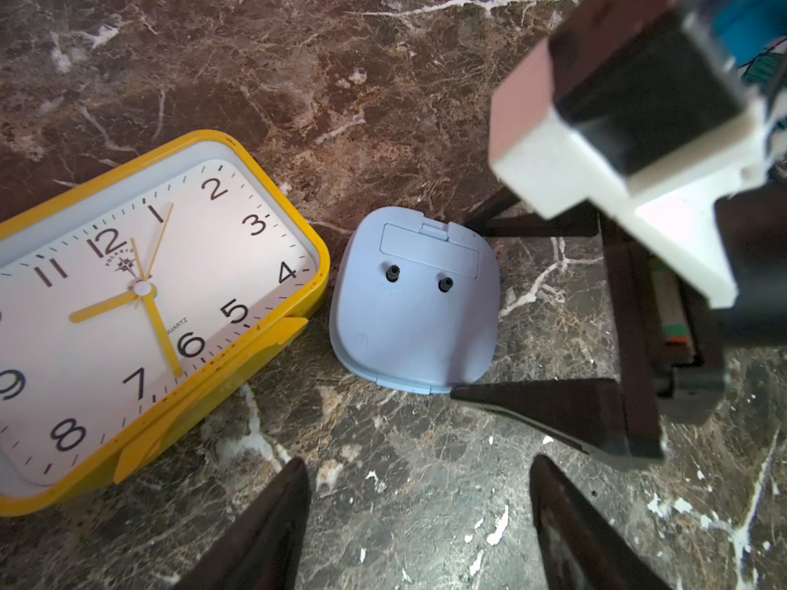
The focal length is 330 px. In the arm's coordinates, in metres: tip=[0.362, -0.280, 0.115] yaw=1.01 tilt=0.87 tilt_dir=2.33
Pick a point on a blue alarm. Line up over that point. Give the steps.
Blue alarm: at (413, 301)
Where the gripper would land: (367, 449)
Offset right in the image ~ 0.015 m
Offset up in the image ~ 0.070 m
Image right, in the arm's axes = (cos(yaw), sin(yaw)) = (cos(1.01), sin(1.01)) = (0.532, 0.847)
Image up, in the arm's axes = (-sin(yaw), cos(yaw)) = (-0.847, 0.532)
Move = offset right * image right + offset up * image up = 0.015 * (0.532, 0.847) + 0.070 * (-0.847, 0.532) = (-0.051, 0.050) m
Goal = tip + move = (0.362, -0.280) + (-0.051, 0.050) = (0.311, -0.230) m
Distance to move = sqrt((-0.051)**2 + 0.050**2) = 0.071 m
Lined up before the move (within 0.02 m)? 0.071 >= 0.02, so no
